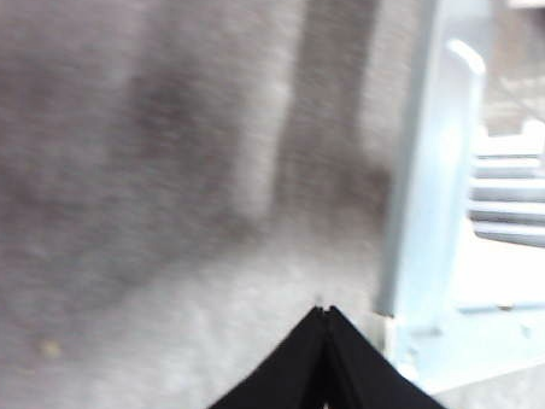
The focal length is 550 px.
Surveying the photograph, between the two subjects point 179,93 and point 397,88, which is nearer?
point 179,93

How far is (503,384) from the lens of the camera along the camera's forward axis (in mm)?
306

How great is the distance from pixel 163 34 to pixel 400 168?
63mm

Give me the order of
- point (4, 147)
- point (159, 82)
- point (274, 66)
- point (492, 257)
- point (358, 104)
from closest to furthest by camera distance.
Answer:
point (4, 147), point (159, 82), point (274, 66), point (358, 104), point (492, 257)

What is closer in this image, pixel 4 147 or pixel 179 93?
pixel 4 147

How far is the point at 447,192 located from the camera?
0.425 feet

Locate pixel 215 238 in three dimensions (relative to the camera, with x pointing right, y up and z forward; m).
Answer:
(-0.015, -0.009, 0.149)

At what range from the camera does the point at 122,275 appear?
13.2 centimetres

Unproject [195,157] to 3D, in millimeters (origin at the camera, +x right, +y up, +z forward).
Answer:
(-19, 12, 142)

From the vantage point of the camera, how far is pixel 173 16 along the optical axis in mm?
133

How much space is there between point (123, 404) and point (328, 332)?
58 mm

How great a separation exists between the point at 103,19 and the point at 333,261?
0.337 ft

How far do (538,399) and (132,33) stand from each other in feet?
1.16

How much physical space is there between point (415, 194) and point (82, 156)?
7.3 centimetres

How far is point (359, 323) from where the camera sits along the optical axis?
199 mm

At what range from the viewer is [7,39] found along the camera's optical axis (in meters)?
0.11

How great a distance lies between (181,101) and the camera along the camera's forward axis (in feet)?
0.45

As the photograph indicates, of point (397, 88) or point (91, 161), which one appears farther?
point (397, 88)

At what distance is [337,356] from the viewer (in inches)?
4.02

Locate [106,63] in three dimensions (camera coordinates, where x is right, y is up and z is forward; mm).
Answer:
(-36, 31, 124)

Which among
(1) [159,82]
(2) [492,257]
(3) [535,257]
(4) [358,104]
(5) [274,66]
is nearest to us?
(1) [159,82]

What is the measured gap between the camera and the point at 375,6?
0.18m
